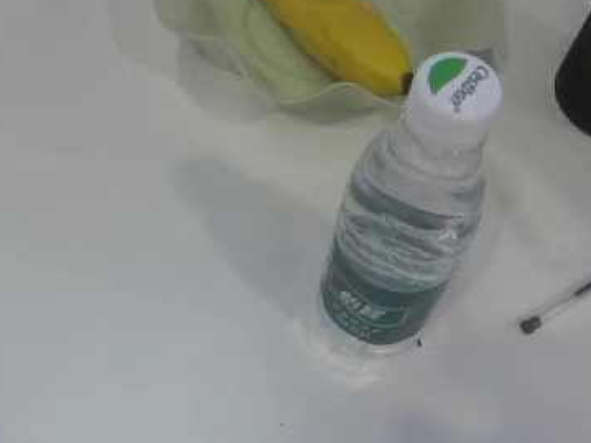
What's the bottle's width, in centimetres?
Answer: 5.5 centimeters
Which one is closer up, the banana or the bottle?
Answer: the bottle
